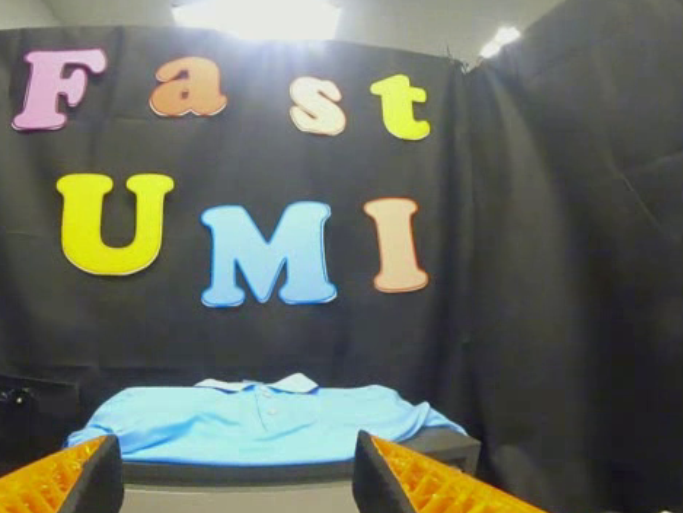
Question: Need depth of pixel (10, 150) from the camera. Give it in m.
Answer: 1.060 m.

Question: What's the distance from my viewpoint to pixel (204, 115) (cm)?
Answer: 127.7 cm.

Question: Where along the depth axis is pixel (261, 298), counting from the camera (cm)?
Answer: 121.2 cm.

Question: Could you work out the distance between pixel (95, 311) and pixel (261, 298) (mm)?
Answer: 436 mm.

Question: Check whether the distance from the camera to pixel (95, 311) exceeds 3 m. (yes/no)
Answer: No.

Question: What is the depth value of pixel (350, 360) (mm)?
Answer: 1216 mm.

